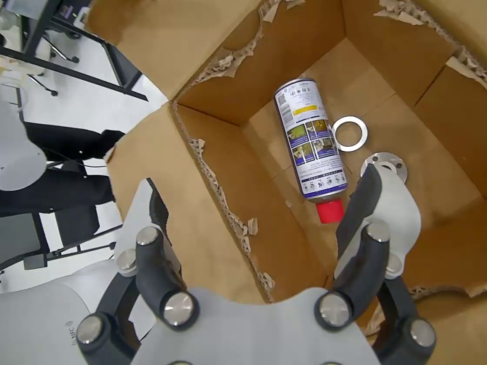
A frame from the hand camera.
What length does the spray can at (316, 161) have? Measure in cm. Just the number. 19.8
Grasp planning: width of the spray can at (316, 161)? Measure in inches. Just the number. 2.4
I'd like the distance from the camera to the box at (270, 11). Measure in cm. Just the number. 21.4
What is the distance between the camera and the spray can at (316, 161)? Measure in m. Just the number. 0.267
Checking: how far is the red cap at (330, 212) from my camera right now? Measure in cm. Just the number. 27.7
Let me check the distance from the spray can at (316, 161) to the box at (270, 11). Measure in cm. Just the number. 17.8
